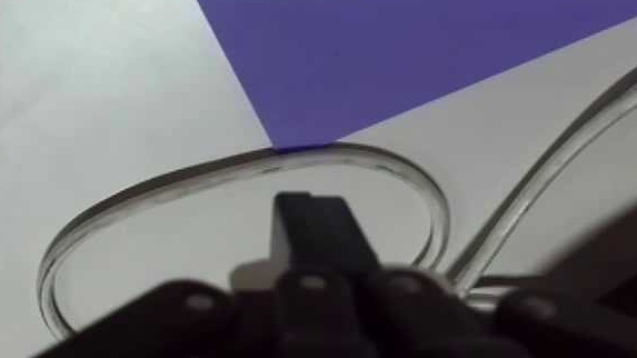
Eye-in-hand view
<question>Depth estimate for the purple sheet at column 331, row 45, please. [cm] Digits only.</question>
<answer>38.1</answer>
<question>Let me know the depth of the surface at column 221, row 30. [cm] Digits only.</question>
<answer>36.9</answer>
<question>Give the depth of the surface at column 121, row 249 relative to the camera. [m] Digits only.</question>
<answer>0.428</answer>
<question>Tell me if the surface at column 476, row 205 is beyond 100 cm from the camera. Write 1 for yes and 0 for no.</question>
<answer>0</answer>
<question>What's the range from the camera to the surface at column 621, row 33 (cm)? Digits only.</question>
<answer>39.9</answer>
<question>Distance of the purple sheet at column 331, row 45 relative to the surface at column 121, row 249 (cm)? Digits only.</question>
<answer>15.6</answer>
